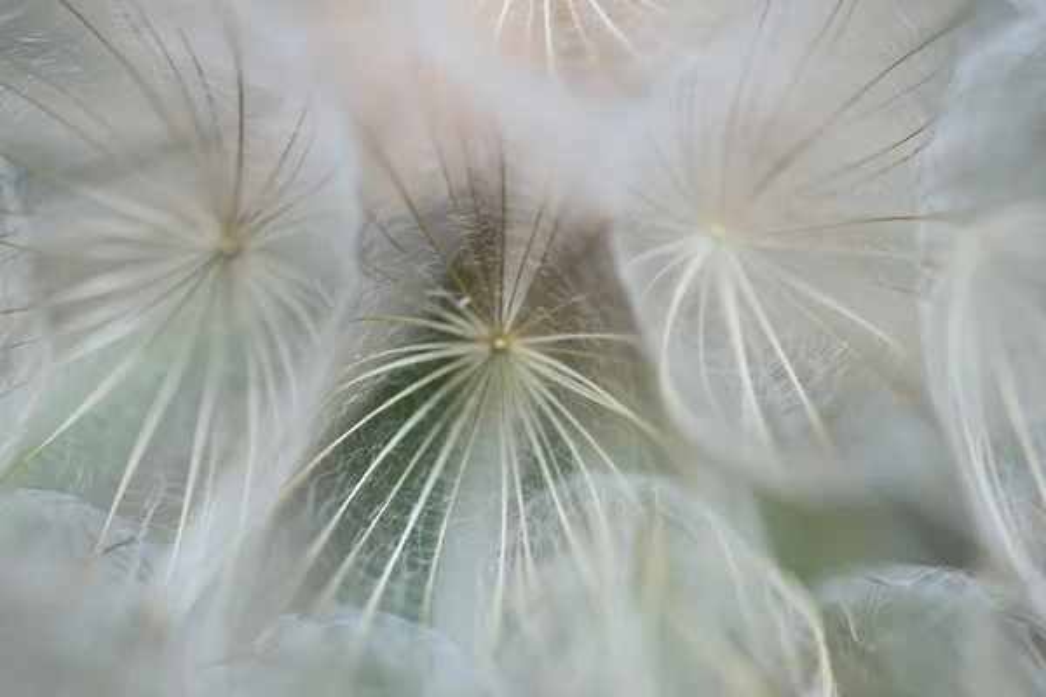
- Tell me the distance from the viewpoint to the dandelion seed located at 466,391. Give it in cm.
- 6.2 centimeters.
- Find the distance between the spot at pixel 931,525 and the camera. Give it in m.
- Looks like 0.063 meters.
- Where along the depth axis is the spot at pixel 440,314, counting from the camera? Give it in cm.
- Roughly 6.2 centimeters from the viewpoint.
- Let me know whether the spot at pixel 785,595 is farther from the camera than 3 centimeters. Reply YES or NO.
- YES
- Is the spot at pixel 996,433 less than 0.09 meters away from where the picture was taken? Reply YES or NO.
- YES
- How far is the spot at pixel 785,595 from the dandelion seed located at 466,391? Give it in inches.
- My estimate is 0.6 inches.
